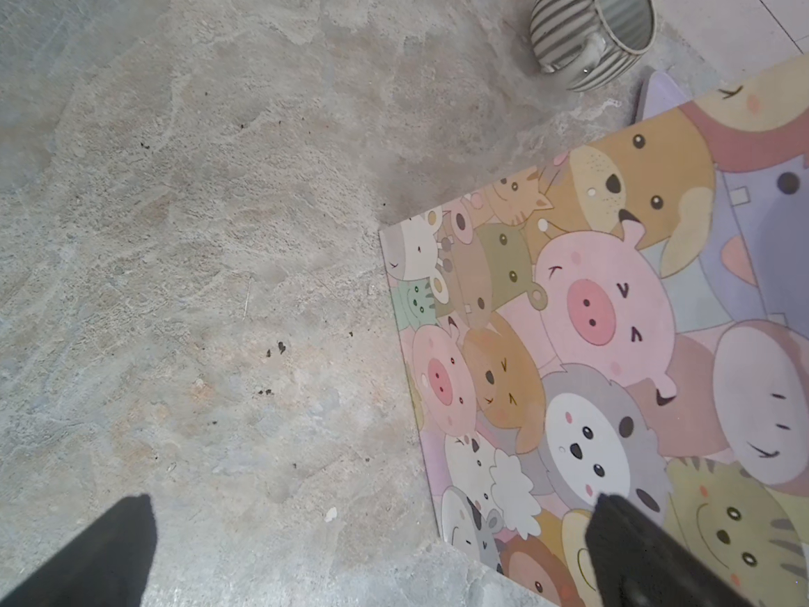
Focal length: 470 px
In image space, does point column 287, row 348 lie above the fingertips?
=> yes
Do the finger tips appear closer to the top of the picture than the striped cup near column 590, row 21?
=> no
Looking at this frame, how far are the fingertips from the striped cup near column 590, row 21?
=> about 16.0 in
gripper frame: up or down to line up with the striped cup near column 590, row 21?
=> up
